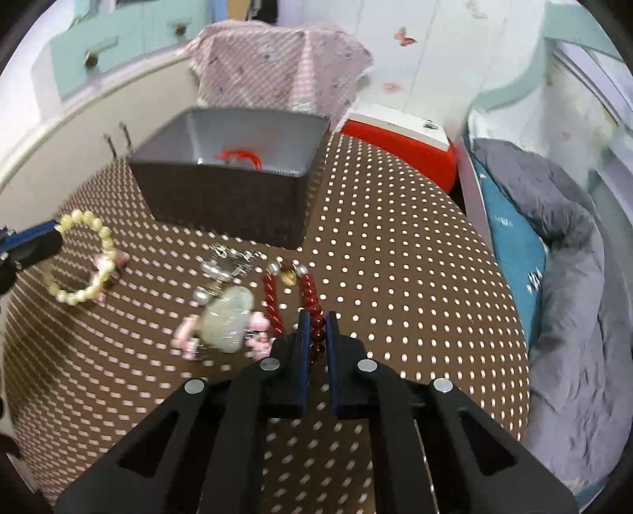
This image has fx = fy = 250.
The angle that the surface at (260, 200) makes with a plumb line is 5°.
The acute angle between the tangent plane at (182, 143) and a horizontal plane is 89°.
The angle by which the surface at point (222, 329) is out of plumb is 78°.
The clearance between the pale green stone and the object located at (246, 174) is 0.04 m.
